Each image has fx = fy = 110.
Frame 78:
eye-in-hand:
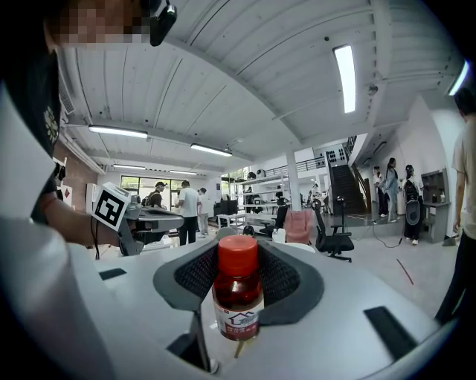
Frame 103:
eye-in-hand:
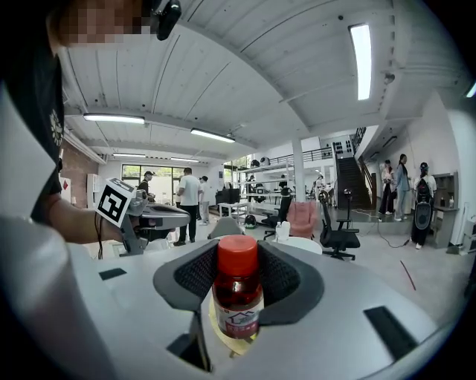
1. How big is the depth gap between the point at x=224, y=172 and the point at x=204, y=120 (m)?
3.17
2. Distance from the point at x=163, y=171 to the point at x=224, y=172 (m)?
3.17
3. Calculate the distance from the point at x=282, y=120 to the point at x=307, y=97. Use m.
0.91
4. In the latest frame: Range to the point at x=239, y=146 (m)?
4.19
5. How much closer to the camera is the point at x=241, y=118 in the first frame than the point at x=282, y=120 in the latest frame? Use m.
0.34
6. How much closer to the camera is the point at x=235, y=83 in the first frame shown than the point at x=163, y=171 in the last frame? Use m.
4.04
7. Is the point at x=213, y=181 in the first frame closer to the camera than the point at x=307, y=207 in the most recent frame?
no
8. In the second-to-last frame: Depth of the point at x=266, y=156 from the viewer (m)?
3.98
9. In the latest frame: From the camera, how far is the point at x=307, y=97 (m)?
1.58
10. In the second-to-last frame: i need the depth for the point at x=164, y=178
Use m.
5.34
